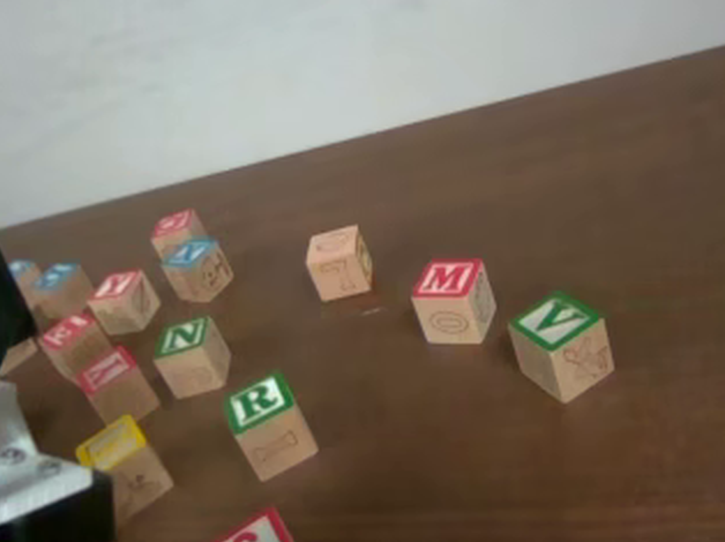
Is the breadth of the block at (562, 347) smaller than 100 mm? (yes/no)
yes

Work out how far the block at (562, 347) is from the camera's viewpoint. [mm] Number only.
308

